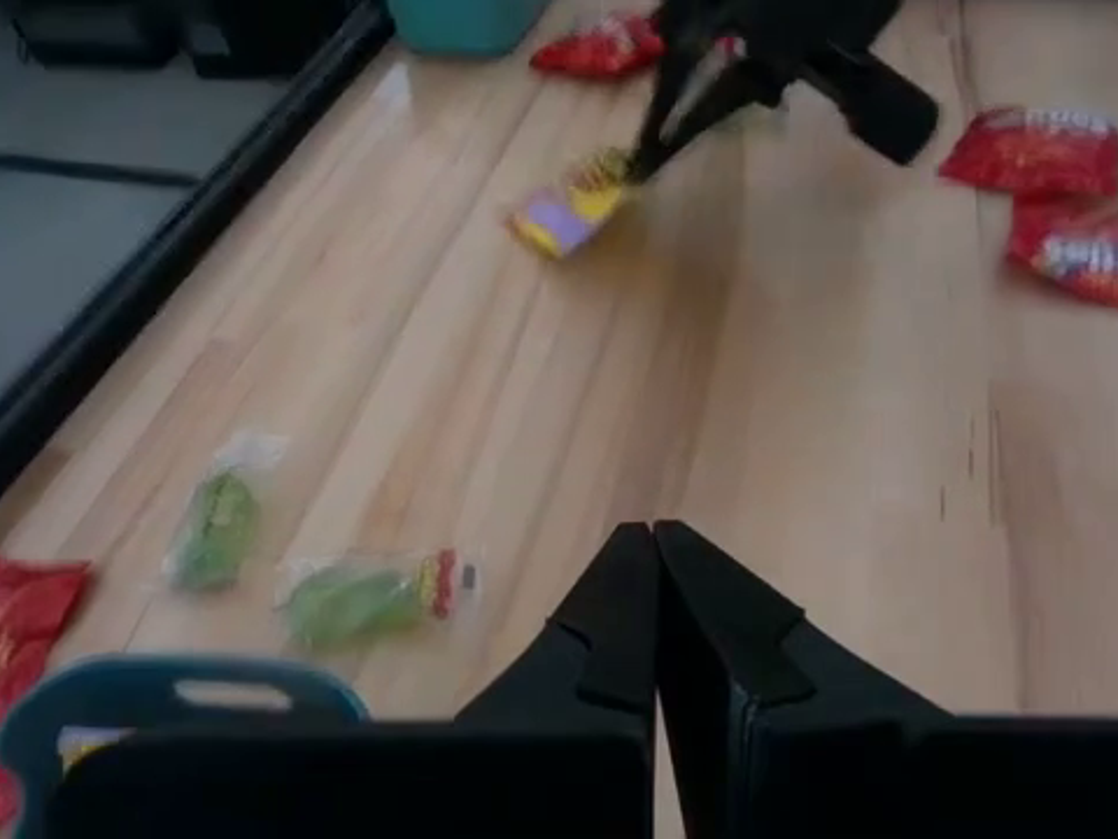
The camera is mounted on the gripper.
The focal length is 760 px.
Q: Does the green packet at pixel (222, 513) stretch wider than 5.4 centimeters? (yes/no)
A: No.
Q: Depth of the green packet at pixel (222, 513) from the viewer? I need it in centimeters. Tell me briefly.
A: Depth: 28.6 centimeters.
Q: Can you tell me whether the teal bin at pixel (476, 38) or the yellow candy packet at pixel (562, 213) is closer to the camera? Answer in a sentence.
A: It's the yellow candy packet.
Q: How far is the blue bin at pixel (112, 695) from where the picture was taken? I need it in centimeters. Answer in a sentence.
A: The depth is 19.7 centimeters.
